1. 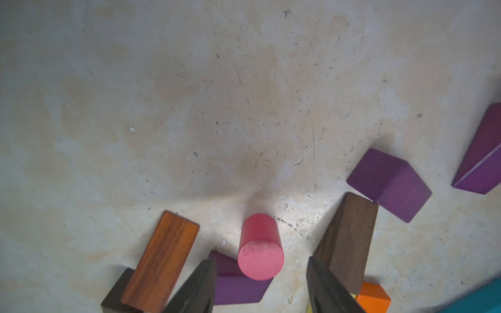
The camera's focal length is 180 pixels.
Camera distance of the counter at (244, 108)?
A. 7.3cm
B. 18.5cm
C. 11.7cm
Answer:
C
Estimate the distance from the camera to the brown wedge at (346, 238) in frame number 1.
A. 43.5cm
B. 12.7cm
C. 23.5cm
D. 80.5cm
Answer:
B
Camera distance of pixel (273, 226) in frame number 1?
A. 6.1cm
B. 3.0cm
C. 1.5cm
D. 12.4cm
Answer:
D
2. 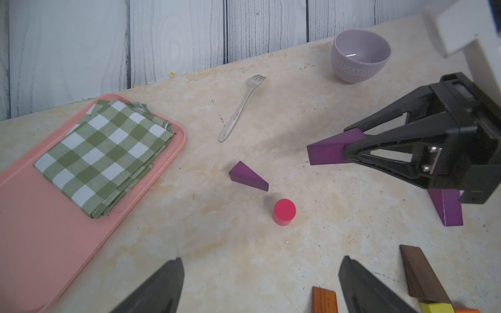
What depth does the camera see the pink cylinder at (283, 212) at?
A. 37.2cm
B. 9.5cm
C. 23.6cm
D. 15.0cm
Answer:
C
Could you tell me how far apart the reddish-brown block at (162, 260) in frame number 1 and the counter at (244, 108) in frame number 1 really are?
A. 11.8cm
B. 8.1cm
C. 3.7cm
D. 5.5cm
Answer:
A
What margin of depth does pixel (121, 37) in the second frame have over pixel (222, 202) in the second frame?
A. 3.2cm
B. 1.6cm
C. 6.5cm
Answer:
C
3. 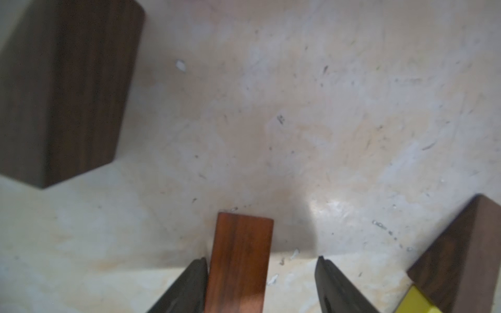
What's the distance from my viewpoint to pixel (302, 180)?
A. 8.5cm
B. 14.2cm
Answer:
A
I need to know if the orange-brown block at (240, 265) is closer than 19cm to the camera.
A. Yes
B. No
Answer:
A
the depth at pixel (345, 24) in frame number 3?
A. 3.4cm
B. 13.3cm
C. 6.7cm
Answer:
C
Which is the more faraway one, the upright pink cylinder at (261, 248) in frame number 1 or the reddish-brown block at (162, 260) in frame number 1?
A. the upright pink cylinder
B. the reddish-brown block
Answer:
B
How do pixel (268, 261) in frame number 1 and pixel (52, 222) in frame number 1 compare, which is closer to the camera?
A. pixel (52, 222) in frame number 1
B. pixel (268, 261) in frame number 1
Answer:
B
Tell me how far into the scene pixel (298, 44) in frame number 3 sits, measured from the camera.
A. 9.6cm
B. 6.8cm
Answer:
B
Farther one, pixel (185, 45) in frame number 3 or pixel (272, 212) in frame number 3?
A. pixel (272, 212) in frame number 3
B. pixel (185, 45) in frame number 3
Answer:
A
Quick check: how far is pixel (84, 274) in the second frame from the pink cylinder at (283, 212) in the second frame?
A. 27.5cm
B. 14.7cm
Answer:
A
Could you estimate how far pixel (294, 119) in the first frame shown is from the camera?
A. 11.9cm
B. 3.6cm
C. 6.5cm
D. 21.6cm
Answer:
A
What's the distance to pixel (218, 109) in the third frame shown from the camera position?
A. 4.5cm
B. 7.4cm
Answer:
B
